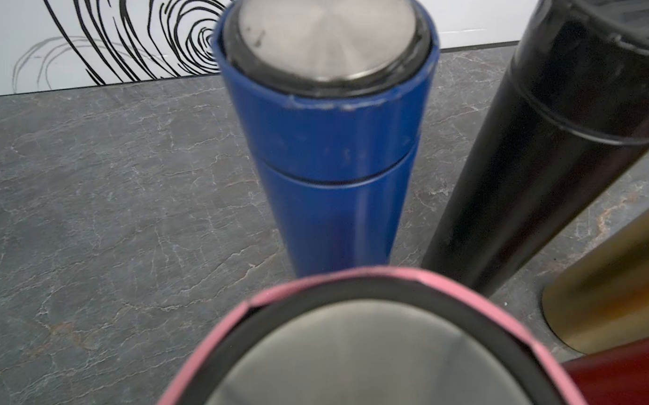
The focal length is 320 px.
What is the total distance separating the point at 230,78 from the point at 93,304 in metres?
0.282

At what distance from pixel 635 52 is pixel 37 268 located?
1.365ft

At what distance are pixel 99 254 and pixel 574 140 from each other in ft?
1.189

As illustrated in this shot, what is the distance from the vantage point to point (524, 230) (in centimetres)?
15.2

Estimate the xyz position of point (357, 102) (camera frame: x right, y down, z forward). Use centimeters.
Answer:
(0.8, -2.2, 7.5)

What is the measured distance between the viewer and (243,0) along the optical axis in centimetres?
9.6

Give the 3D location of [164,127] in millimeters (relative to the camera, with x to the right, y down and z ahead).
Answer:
(-181, -80, 394)

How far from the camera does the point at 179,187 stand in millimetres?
347

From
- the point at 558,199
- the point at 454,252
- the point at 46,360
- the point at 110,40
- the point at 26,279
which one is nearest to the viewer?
the point at 558,199

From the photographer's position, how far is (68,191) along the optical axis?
352 millimetres

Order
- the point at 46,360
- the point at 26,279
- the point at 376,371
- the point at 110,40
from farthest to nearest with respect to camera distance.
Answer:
1. the point at 110,40
2. the point at 26,279
3. the point at 46,360
4. the point at 376,371

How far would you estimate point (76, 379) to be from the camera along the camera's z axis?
0.257 meters

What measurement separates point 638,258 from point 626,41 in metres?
0.147

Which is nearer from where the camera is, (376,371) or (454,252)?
(376,371)

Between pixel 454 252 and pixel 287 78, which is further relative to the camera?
pixel 454 252

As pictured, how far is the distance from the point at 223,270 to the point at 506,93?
25.7 centimetres

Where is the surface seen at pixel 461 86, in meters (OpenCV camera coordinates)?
(0.187, -0.148, 0.410)

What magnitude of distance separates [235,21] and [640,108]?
4.92 inches

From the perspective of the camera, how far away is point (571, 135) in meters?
0.104

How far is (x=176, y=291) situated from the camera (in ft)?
0.942

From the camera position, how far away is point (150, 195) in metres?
0.344

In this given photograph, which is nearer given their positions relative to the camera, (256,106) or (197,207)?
(256,106)

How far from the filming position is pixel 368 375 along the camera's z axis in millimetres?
69
